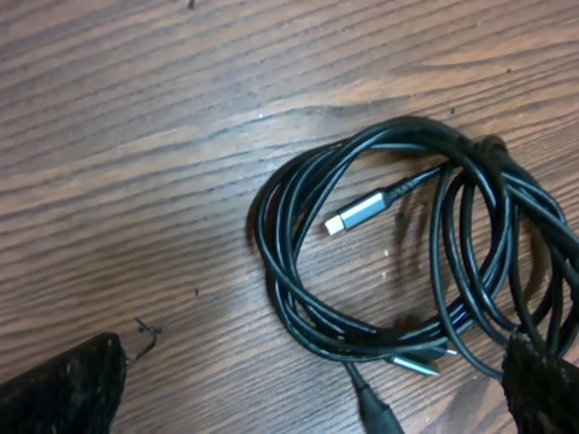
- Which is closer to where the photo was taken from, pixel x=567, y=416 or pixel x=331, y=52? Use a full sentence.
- Measured from the camera, the closer of pixel x=567, y=416 and pixel x=331, y=52 is pixel x=567, y=416.
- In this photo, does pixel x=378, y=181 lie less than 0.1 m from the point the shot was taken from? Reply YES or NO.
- NO
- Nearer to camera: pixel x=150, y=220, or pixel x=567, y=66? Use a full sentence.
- Of the two, pixel x=150, y=220 and pixel x=567, y=66, the one nearest the camera is pixel x=150, y=220.
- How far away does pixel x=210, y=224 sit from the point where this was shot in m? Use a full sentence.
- Measured from the camera, pixel x=210, y=224 is 0.174 m away.
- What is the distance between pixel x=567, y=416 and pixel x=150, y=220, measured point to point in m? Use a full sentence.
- The real-world distance between pixel x=567, y=416 and pixel x=150, y=220 is approximately 0.154 m.
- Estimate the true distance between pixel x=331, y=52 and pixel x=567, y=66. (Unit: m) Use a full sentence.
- Measured point to point, pixel x=331, y=52 and pixel x=567, y=66 are 0.147 m apart.
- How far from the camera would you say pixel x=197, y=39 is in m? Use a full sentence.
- In camera coordinates, pixel x=197, y=39 has a depth of 0.179 m.
